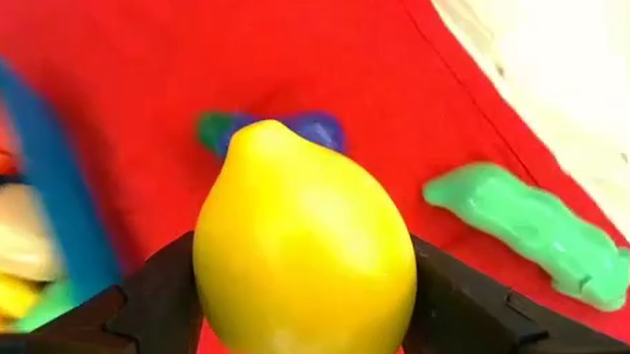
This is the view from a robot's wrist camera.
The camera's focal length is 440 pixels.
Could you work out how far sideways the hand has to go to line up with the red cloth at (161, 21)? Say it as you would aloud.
six centimetres to the left
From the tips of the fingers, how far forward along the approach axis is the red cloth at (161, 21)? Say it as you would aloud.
seventeen centimetres
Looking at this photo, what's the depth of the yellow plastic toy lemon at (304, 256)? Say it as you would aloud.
eight centimetres
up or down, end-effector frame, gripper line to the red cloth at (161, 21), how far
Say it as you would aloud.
five centimetres up
